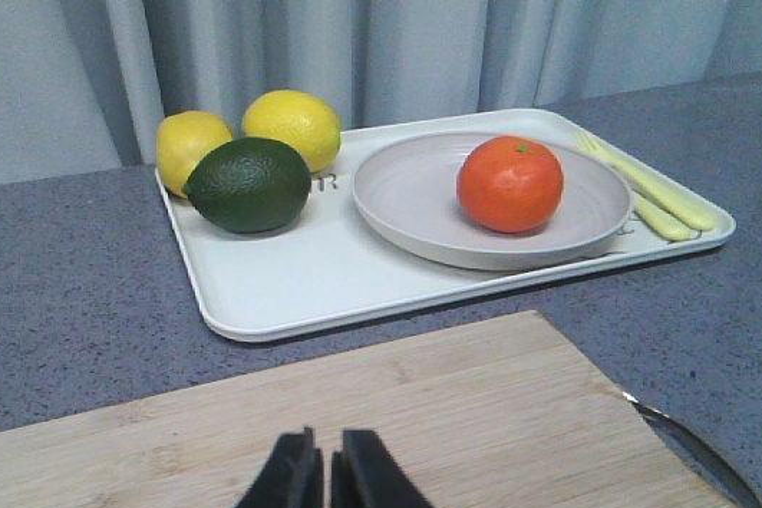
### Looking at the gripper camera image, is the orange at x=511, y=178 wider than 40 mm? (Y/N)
Y.

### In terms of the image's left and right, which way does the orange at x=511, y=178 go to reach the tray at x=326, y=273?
Left.

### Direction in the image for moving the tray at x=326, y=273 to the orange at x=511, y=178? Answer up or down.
Up.

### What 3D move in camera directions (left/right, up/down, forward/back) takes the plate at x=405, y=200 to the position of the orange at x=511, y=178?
61 mm right, 0 mm up and 85 mm back.

